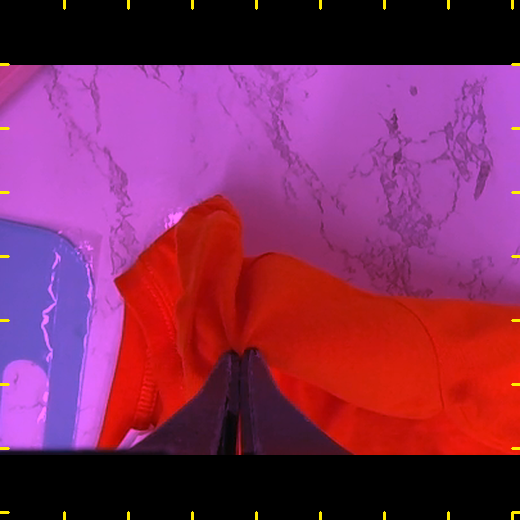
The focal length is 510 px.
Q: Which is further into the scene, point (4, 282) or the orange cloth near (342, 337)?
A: point (4, 282)
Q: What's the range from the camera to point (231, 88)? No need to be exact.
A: ~0.28 m
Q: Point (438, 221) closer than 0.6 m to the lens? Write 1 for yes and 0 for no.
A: 1
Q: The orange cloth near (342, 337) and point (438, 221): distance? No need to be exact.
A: ~0.10 m
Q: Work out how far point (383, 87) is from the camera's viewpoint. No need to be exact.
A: ~0.28 m
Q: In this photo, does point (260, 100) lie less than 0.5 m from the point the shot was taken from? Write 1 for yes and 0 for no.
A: 1
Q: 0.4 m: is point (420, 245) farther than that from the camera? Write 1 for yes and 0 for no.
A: 0
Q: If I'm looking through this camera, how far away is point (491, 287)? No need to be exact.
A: ~0.29 m
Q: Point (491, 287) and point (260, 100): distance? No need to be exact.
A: ~0.17 m
